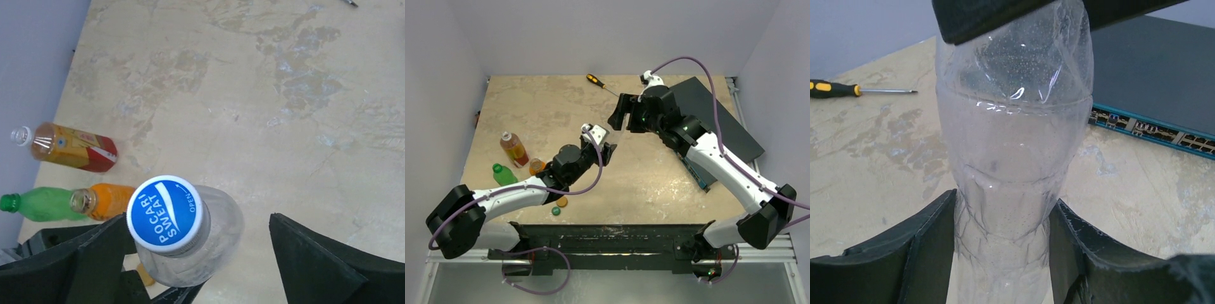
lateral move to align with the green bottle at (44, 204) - Left: 27 centimetres.
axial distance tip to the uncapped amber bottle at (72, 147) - 27 centimetres.
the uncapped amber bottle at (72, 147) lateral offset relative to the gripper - Left: 21 centimetres.
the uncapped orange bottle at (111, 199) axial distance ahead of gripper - 20 centimetres.
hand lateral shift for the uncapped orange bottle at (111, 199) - Left: 14 centimetres.
